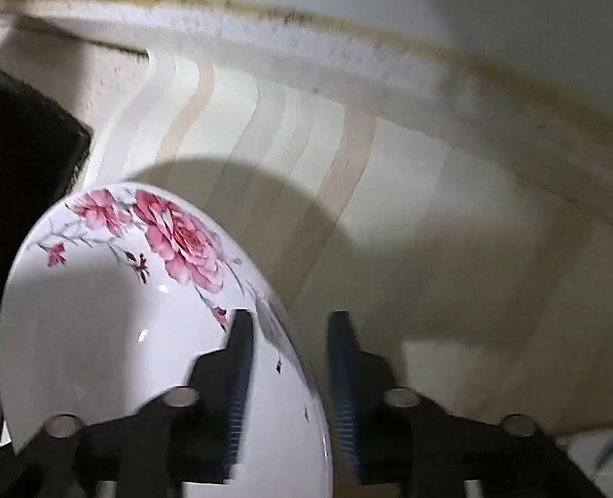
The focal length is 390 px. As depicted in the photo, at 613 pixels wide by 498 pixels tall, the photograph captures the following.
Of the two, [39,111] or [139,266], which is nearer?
[139,266]

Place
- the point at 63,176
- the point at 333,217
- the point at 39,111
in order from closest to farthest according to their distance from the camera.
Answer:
the point at 333,217 < the point at 63,176 < the point at 39,111

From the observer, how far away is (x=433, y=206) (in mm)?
118

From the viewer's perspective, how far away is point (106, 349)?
17.8 cm

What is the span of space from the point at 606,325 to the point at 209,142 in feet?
0.52

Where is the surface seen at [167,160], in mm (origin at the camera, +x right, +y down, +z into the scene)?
(-61, -38, 162)

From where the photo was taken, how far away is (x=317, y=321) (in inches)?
5.16

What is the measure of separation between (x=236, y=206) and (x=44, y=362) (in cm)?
14.3

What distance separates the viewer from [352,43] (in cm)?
9.4

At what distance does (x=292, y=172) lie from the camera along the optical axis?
138 millimetres

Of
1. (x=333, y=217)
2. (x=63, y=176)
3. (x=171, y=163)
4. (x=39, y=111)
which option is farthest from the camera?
(x=39, y=111)

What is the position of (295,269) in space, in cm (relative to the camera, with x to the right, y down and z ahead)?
(-0.4, 0.7, 13.5)

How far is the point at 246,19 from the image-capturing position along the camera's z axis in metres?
0.11

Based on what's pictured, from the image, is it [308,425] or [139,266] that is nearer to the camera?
[308,425]

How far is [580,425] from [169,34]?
0.20 metres

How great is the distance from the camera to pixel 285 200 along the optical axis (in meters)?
0.14

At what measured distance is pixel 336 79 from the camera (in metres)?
0.11

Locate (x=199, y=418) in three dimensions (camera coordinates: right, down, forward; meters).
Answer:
(-0.023, 0.037, 0.078)

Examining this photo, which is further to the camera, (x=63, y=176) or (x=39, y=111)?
(x=39, y=111)

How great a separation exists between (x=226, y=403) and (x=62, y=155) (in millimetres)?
189

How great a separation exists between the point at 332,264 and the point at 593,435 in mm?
108

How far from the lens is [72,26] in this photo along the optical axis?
177 mm

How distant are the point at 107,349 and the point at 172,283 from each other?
62mm
